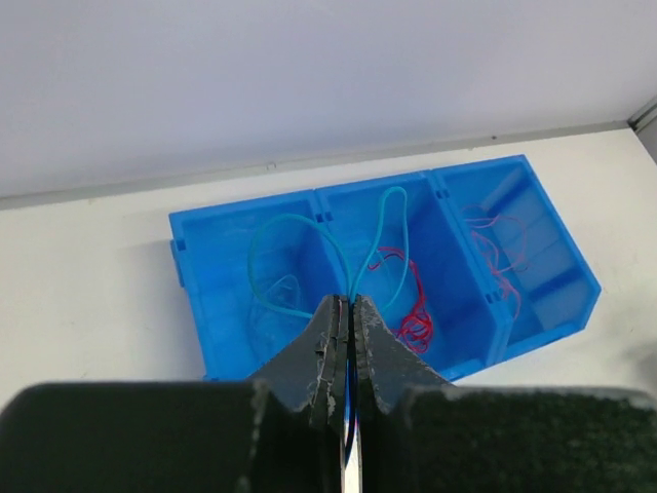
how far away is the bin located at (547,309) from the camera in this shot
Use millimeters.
About 585 mm.
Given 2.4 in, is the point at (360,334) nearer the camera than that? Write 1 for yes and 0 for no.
0
